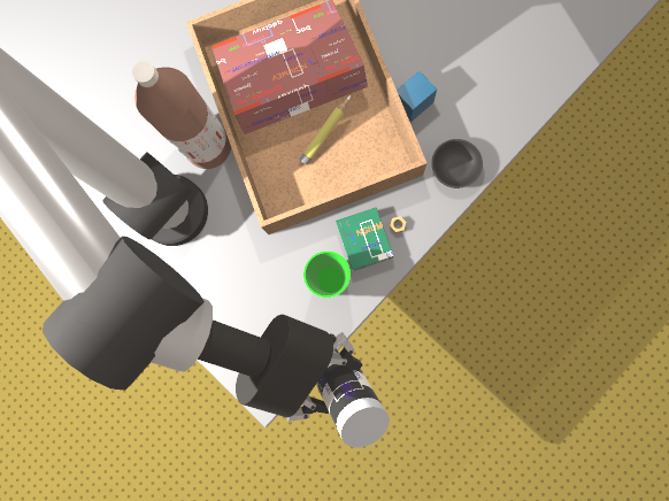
Operator: How far do you reckon the bowl near (456, 163) is from the spot at pixel (69, 16)?
(A) 80cm
(B) 135cm
(C) 226cm
Robot: A
Operator: Estimate the camera's range to the bowl near (456, 163).
(A) 106cm
(B) 214cm
(C) 53cm
(D) 26cm
Robot: A
Operator: What's farther from the viewpoint: the bottle near (353, 406) or the box near (289, 67)?
(A) the box
(B) the bottle
Robot: A
Operator: I'd like to know which is nearer the camera: the spot at pixel (460, 411) or the spot at pixel (166, 114).
(A) the spot at pixel (166, 114)
(B) the spot at pixel (460, 411)
Robot: A
Operator: From the camera's point of view, which is nearer: the spot at pixel (151, 351) or the spot at pixel (290, 167)?
(A) the spot at pixel (151, 351)
(B) the spot at pixel (290, 167)
Robot: A
Operator: Order the spot at pixel (485, 299) and the spot at pixel (69, 16) by distance to the camera: which is closest?
(A) the spot at pixel (69, 16)
(B) the spot at pixel (485, 299)
Robot: A
Operator: how far between the spot at pixel (290, 167) and the box near (289, 67)
(A) 9cm
(B) 17cm
Robot: B
Operator: Depth of the spot at pixel (636, 305) from the viewer?
(A) 96cm
(B) 184cm
Robot: B
